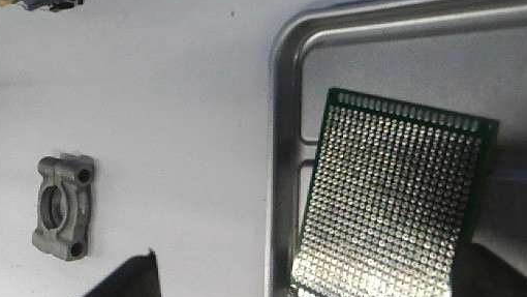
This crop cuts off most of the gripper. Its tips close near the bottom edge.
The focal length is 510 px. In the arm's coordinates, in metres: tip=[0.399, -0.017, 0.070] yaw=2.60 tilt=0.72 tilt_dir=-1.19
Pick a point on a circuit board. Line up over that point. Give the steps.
Circuit board: at (400, 166)
Where the gripper would land: (415, 253)
Error right in the picture ~ -0.004 m
Error up in the picture ~ 0.028 m
Picture right, in the arm's axes = (cos(yaw), sin(yaw)) = (cos(2.60), sin(2.60)) = (-0.857, 0.516)
Picture up, in the arm's axes = (-sin(yaw), cos(yaw)) = (-0.516, -0.857)
Move = error right * picture right + error up * picture up = -0.004 * (-0.857, 0.516) + 0.028 * (-0.516, -0.857) = (-0.011, -0.026) m
Goal = tip + move = (0.399, -0.017) + (-0.011, -0.026) = (0.388, -0.043) m
Length of the move = sqrt((-0.011)**2 + (-0.026)**2) = 0.028 m
Lined up to begin with (within 0.02 m)? 0.028 >= 0.02, so no
